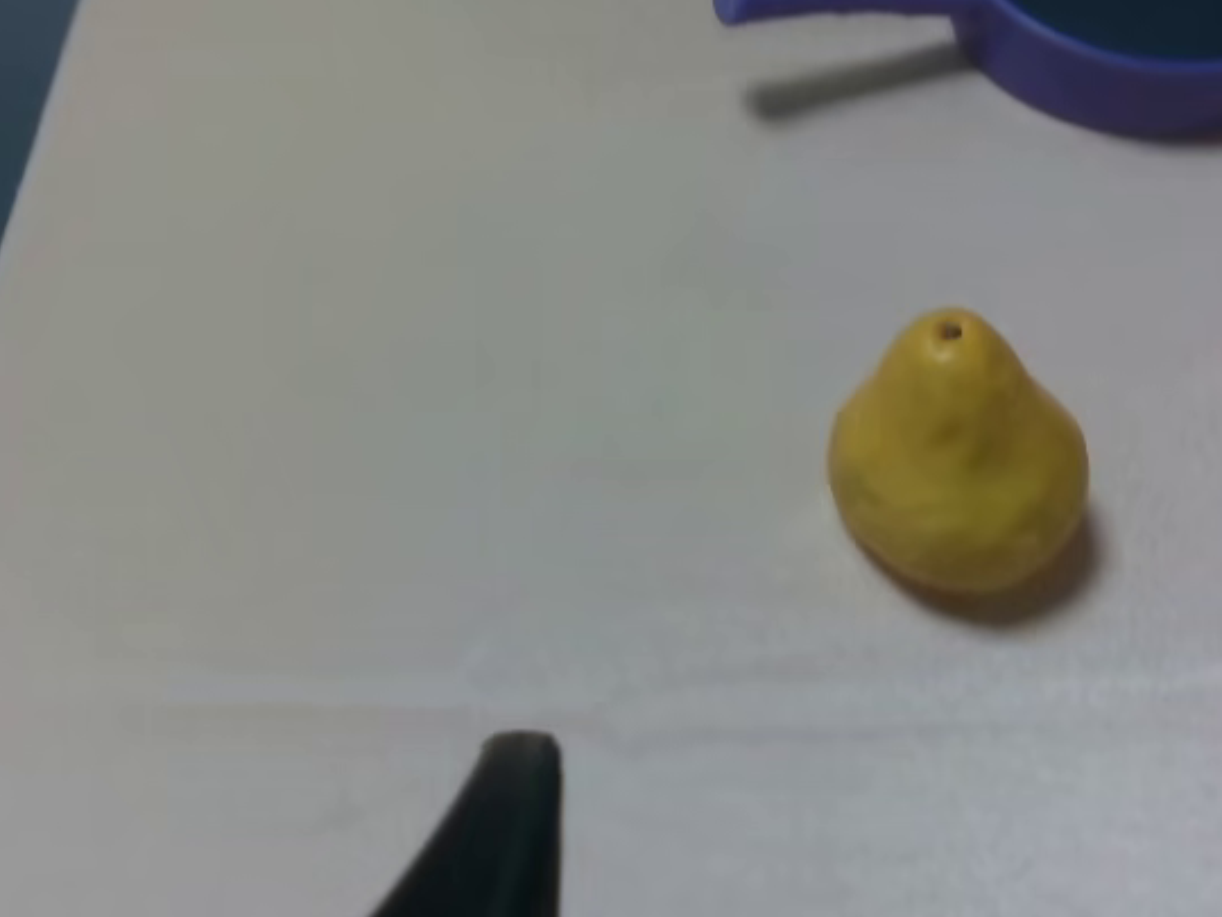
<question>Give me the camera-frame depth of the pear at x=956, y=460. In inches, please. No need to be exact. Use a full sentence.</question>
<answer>The z-distance from the camera to the pear at x=956, y=460 is 14 inches.</answer>
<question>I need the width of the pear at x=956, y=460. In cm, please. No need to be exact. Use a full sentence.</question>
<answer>For the pear at x=956, y=460, the width is 7 centimetres.</answer>
